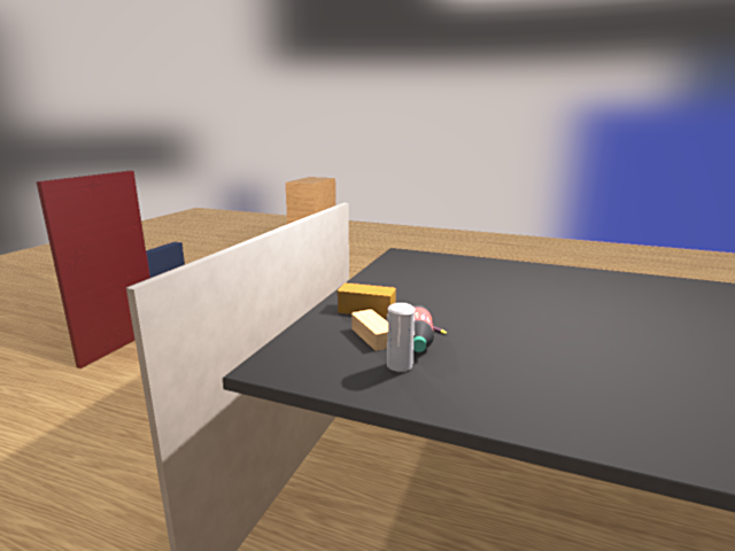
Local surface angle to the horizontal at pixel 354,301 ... 90 degrees
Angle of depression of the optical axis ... 19 degrees
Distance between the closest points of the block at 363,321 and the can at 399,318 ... 5.6 centimetres
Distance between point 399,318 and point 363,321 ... 18.8 centimetres
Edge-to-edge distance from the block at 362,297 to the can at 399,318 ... 22.1 centimetres
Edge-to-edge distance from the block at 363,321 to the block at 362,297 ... 5.3 centimetres
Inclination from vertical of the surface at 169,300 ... 0 degrees
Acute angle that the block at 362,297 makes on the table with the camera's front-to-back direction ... 75 degrees
